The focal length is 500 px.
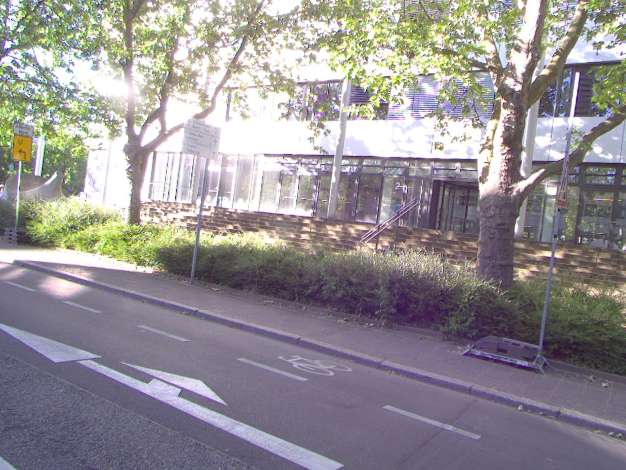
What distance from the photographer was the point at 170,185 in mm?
29850

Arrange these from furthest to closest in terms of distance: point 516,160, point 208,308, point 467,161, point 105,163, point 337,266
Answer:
point 105,163
point 467,161
point 337,266
point 208,308
point 516,160

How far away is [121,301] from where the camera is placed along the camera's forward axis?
30.5 ft

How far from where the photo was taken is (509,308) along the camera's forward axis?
773 cm

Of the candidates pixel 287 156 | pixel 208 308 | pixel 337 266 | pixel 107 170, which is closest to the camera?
pixel 208 308

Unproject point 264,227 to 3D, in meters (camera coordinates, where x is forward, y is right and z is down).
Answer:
(20.43, -1.95, -0.28)

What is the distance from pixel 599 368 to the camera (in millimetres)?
6996

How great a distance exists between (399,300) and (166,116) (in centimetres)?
1046

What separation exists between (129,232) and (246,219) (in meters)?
8.33

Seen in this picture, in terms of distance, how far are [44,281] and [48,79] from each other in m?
14.6

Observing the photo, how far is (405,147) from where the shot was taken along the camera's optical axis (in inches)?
904

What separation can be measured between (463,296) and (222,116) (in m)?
24.5

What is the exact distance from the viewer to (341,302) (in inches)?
373

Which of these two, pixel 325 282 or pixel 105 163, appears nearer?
pixel 325 282

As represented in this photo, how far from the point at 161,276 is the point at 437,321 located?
6.97 metres

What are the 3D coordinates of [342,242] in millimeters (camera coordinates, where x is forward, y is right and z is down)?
(17920, 1063, 249)

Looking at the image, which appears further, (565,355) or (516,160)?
(516,160)

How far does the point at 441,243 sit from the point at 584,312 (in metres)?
9.01

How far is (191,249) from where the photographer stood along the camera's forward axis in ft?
40.8

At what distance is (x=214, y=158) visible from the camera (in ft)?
37.8

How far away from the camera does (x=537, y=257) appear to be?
14.7 m

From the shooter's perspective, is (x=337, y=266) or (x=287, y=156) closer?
(x=337, y=266)

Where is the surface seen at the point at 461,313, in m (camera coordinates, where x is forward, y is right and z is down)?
(8.10, 2.46, 1.24)
